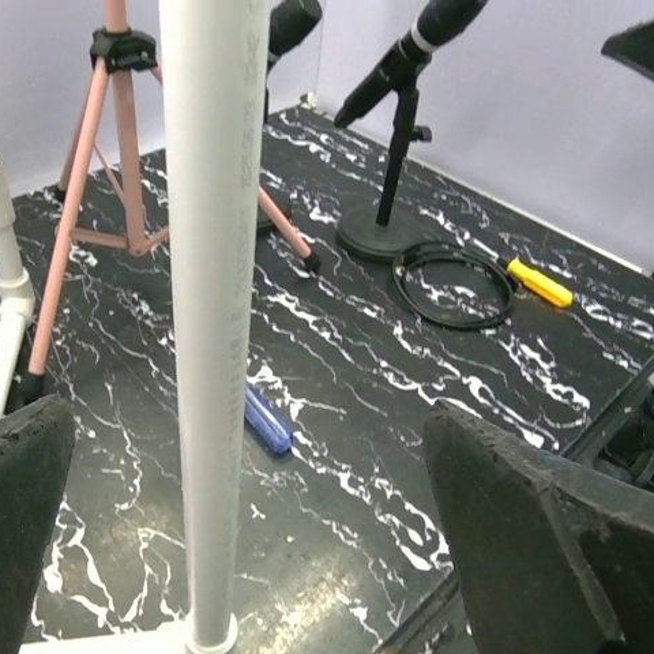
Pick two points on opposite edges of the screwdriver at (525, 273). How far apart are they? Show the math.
Physical span ~ 15.7 cm
Opposite edges: (470, 238), (572, 304)
Apparent span = sqrt((572 - 470)**2 + (304 - 238)**2) = 121 px
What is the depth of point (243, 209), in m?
0.160
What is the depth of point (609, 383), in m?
0.598
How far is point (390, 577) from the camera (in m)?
0.442
